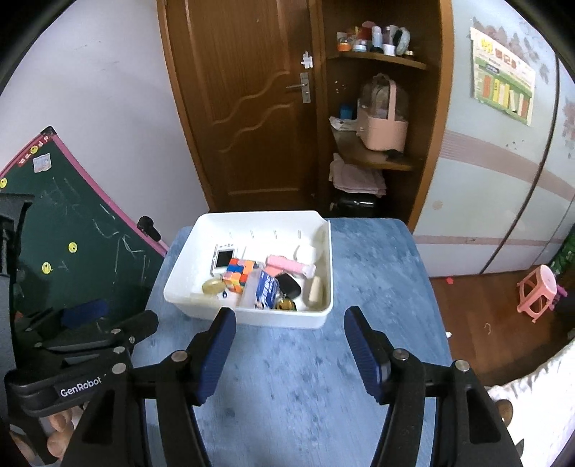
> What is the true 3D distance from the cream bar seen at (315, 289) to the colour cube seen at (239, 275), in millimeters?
Somewhere around 143 mm.
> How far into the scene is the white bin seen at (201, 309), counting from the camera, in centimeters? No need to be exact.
I'd say 35 cm.
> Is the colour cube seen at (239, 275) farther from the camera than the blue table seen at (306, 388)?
yes
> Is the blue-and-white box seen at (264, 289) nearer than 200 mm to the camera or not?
no
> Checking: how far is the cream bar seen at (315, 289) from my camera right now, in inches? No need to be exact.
Depth: 15 in.
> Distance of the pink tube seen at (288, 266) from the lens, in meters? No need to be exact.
Around 0.44 m.
